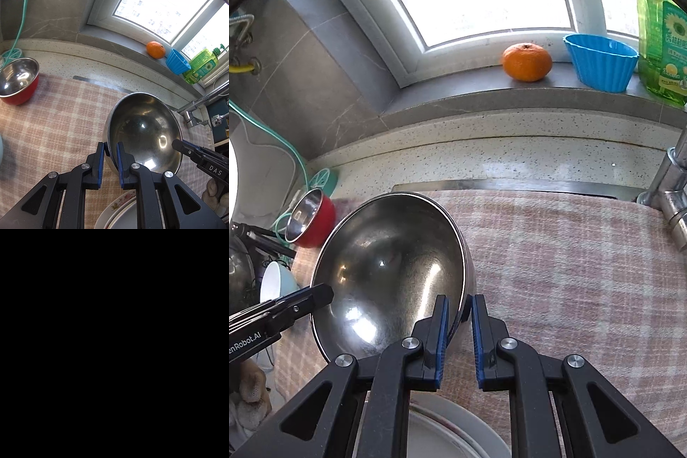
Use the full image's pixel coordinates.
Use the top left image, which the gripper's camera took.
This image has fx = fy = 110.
[request] What is the depth value of the checked cloth at <56, 123>, in cm? Round it.
[reply] It's 19 centimeters away.
[request] Please report how much more distance separates the camera from the spot at <98, 122> than from the spot at <152, 182>. [cm] Round it.
[reply] By about 16 centimeters.
[request] How far does the camera sit from the spot at <46, 43>, in cm? Round it.
[reply] Around 25 centimeters.
[request] How far apart, point to point, are the spot at <46, 43> and the spot at <23, 152>, in cm? Round it.
[reply] It's about 34 centimeters.
[request] I'm wondering how far the checked cloth at <56, 123> is from the spot at <152, 182>. [cm] Round it.
[reply] About 19 centimeters apart.
[request] Let me know the depth of the spot at <23, 152>. [cm] Round it.
[reply] I'd estimate 14 centimeters.
